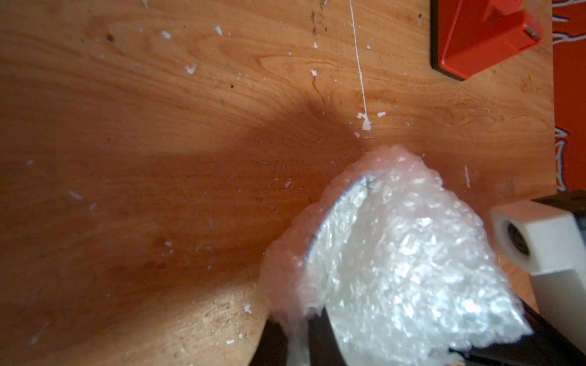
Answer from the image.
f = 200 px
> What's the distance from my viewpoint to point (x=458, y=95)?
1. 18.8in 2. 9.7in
2
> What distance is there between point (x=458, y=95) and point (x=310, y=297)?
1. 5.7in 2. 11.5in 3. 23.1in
2
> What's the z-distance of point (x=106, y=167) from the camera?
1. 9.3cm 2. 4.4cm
1
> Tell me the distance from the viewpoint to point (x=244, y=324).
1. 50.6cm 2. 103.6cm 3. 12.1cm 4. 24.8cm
3
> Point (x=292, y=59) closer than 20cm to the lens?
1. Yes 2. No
1
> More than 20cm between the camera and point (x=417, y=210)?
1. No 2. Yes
1
